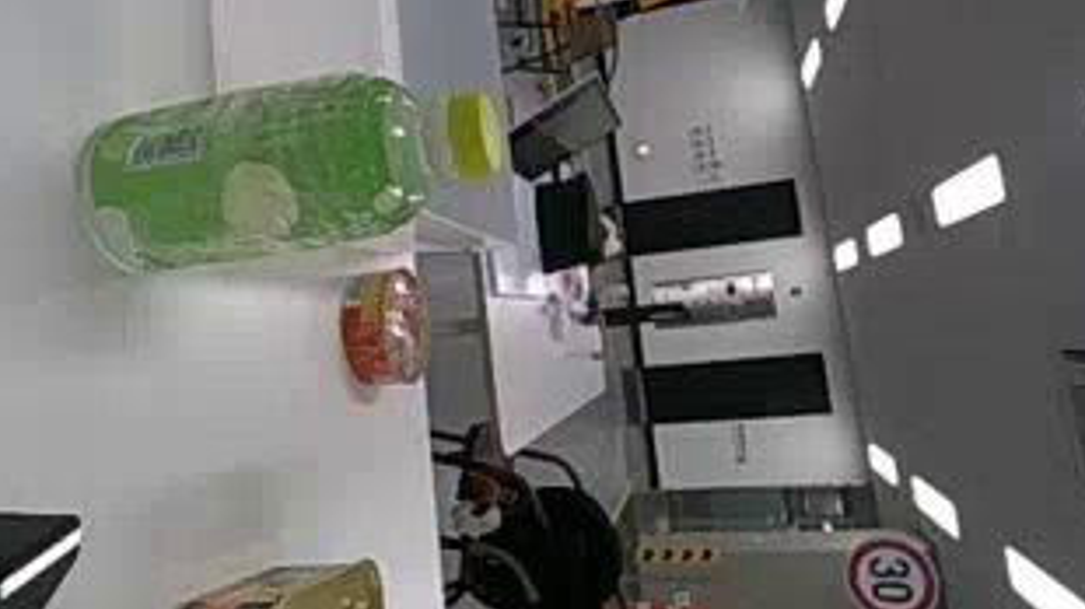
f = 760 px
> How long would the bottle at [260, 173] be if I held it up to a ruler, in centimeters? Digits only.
15.5
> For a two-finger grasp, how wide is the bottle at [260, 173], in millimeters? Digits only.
59
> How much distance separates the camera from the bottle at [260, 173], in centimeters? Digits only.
25.8
